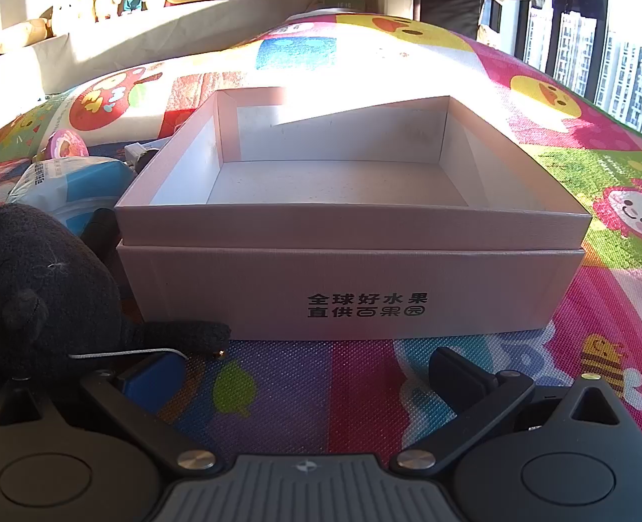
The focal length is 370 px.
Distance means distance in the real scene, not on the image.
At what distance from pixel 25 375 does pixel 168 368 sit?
0.177 ft

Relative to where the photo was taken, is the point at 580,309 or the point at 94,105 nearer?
the point at 580,309

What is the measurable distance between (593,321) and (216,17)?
4.832 ft

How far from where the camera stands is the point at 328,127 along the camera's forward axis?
0.948 feet

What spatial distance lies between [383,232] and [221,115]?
211 millimetres

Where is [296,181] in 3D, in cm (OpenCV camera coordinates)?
(-1.8, -5.9, 27.4)

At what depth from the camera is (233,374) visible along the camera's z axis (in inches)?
5.77

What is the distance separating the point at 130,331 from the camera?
0.14 metres

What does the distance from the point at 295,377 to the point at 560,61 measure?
11.626ft

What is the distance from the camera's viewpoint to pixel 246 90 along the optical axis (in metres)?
0.27

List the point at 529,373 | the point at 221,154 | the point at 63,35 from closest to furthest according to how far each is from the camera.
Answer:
the point at 529,373, the point at 221,154, the point at 63,35

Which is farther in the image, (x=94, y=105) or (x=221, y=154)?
(x=94, y=105)

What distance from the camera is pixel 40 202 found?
0.18 metres

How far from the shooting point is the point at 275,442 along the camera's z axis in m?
0.12

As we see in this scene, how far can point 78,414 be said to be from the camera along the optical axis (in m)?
0.07

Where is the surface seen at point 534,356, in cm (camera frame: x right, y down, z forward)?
(10.3, 4.5, 15.4)

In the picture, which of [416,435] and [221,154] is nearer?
[416,435]

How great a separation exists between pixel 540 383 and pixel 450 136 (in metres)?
0.21

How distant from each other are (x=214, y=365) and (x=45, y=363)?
0.234 feet

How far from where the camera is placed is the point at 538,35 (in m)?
2.59

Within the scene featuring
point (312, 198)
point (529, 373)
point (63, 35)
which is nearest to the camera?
point (529, 373)

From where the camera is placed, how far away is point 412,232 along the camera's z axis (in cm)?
12.8

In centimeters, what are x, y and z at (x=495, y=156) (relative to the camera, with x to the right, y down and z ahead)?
(11.1, -6.6, 21.2)
